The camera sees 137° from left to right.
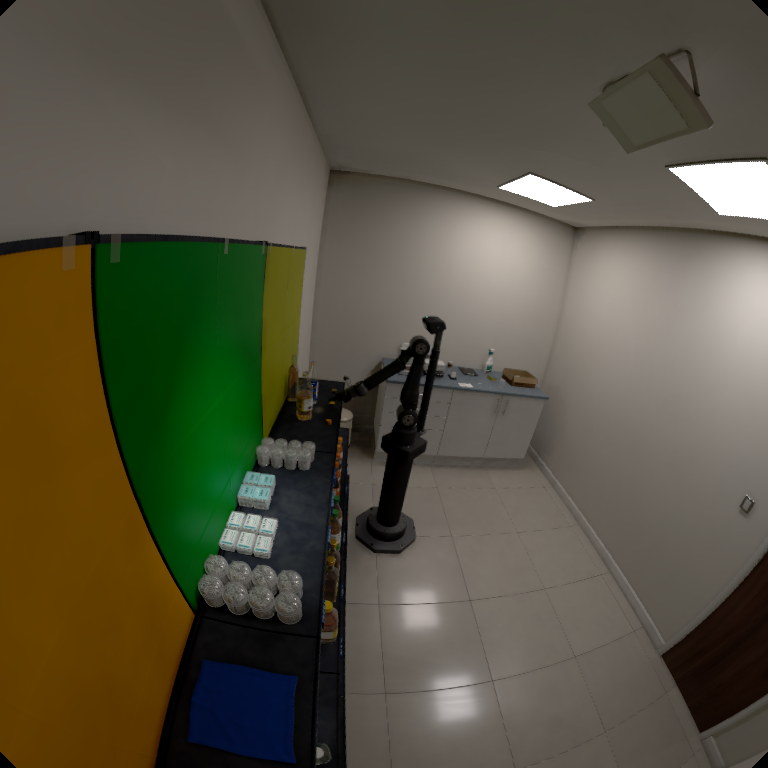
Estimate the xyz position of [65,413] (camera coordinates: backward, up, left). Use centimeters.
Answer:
(-27.2, -3.9, 42.0)

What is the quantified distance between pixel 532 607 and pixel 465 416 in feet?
5.826

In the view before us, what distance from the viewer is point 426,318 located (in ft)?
5.935

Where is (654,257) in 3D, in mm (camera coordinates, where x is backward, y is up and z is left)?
(-1770, 1008, -2155)

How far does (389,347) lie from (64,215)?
9.933 ft

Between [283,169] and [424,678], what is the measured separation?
2663 millimetres

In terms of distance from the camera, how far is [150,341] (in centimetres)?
47.9

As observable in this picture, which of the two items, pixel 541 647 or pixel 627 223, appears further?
pixel 627 223

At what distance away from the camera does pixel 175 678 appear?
1.384ft

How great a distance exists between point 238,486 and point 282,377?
807 millimetres

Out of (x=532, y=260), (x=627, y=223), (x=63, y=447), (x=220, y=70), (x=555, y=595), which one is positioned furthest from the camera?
(x=532, y=260)

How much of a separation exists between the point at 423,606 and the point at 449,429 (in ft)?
5.431

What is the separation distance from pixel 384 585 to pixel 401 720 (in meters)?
0.919

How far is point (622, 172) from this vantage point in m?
1.157

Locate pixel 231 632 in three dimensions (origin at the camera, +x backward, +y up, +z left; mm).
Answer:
(-602, -659, 404)

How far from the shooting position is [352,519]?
232.7 centimetres

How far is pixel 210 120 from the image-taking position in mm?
515

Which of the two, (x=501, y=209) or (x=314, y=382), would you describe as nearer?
(x=314, y=382)

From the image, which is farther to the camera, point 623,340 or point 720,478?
point 623,340

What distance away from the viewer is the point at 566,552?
2112mm

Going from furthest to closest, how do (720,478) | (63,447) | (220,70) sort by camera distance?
(720,478), (220,70), (63,447)

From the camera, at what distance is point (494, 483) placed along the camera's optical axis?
116.80 inches

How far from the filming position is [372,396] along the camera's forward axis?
3416 millimetres
